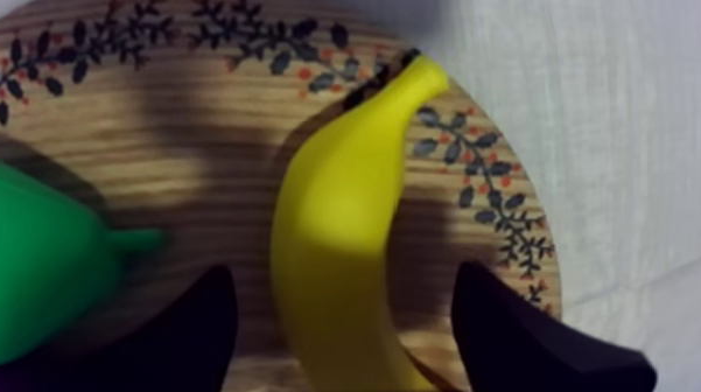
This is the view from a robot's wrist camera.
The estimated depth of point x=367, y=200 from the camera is 12.5 cm.
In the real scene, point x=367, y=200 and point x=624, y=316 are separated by 18.1 cm, point to point.
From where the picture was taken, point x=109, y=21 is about 12.2 cm away.
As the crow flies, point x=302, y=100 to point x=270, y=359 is 10.0 cm.
